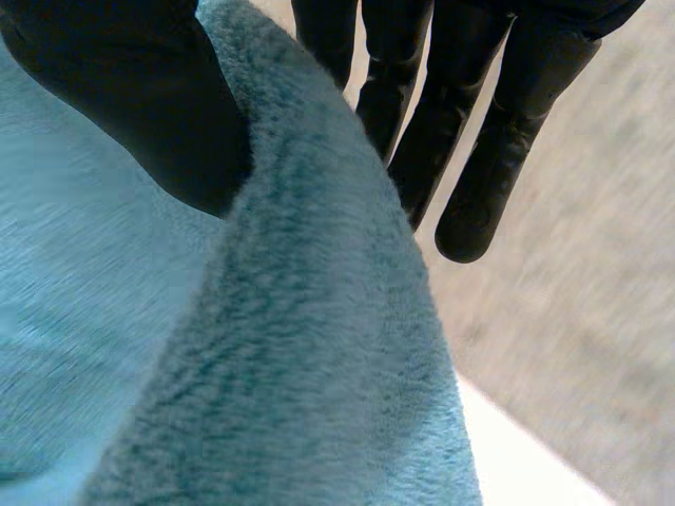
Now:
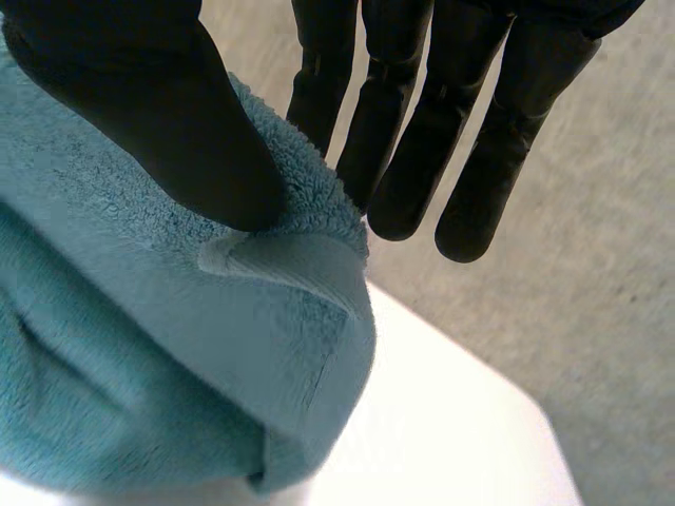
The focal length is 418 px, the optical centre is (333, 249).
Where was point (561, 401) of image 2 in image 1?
out of view
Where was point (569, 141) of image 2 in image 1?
out of view
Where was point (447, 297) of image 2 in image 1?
[613, 455]
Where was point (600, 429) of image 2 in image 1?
out of view
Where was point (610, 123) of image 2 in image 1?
out of view
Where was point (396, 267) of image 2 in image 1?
[543, 407]
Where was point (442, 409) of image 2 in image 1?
out of view
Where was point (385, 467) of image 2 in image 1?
out of view
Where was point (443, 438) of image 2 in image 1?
out of view
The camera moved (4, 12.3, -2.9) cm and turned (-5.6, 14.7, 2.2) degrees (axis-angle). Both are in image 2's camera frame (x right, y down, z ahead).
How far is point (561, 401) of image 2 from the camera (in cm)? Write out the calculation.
Match in image 1: out of view, so can't triangulate
Depth ≈ 64.7 cm
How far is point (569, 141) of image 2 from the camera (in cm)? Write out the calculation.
Match in image 1: out of view, so can't triangulate
Depth ≈ 57.6 cm
